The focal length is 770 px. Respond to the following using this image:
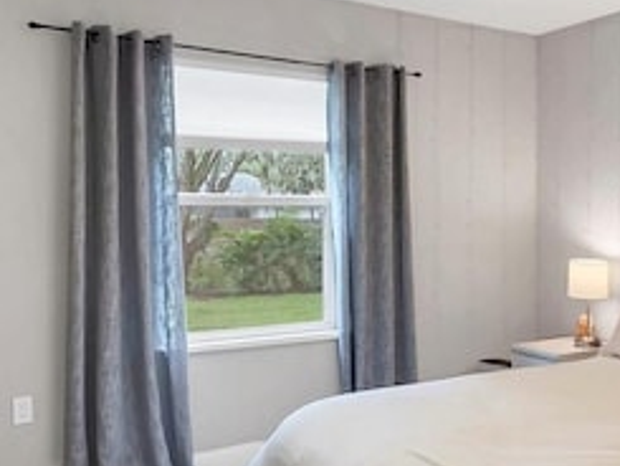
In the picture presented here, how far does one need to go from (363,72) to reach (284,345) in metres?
1.50

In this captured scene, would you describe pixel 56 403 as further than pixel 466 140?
No

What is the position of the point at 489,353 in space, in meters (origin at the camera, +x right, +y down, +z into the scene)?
(1.10, 0.74, 4.65)

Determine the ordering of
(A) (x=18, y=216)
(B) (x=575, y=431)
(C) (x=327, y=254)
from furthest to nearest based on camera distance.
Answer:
1. (C) (x=327, y=254)
2. (A) (x=18, y=216)
3. (B) (x=575, y=431)

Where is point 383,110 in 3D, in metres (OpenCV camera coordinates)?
(0.41, -0.66, 4.23)

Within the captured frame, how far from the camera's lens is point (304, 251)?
14.5ft

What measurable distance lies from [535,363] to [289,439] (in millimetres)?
1797

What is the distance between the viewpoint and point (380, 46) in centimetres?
434

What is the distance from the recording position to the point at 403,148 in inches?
168

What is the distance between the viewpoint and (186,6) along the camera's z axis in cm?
395

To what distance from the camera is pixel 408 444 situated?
2.29 metres

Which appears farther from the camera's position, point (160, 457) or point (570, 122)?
point (570, 122)

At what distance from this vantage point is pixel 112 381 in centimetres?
368

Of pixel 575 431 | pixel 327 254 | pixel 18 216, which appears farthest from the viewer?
pixel 327 254

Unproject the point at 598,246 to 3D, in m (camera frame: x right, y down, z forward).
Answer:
(1.66, 0.08, 4.25)

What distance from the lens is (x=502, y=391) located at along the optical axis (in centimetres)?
289

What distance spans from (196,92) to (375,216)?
42.6 inches

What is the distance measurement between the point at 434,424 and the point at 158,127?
2033 mm

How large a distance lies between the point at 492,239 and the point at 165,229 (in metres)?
1.91

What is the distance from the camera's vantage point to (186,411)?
3836mm

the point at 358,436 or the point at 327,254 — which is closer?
the point at 358,436

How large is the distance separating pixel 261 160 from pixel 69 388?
143cm

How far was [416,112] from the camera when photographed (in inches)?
174
